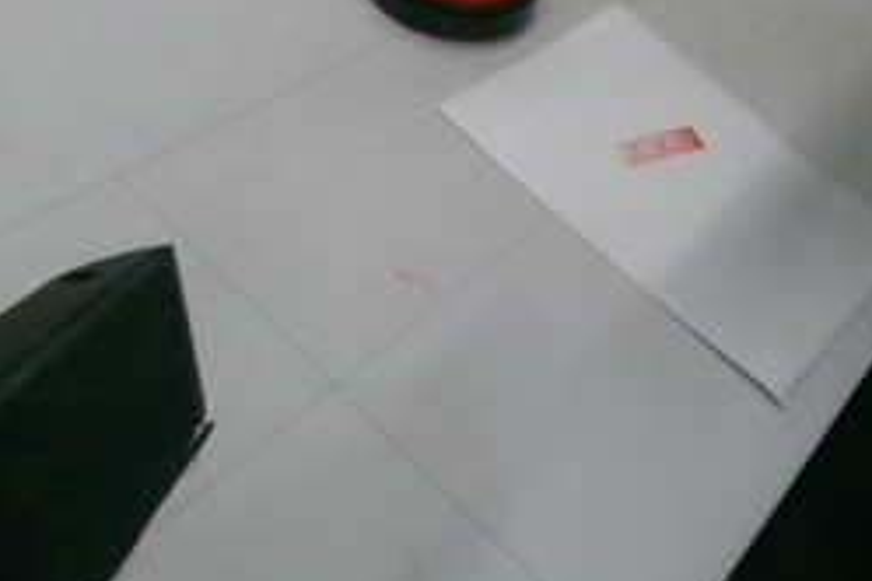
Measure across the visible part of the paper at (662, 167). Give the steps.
True size ≈ 14.9 cm
Endpoints: (530, 57), (844, 319)
Size in pixels = √((844 − 530)² + (319 − 57)²) = 409 px
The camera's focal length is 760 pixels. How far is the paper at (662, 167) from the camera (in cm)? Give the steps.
Depth = focal length × true size / size in pixels = 760 × 14.9 / 409 = 27.7 cm
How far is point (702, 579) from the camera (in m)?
0.197
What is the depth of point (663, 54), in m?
0.307
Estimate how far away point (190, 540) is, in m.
0.173
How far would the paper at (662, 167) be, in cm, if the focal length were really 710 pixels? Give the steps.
Depth = focal length × true size / size in pixels = 710 × 14.9 / 409 = 25.9 cm
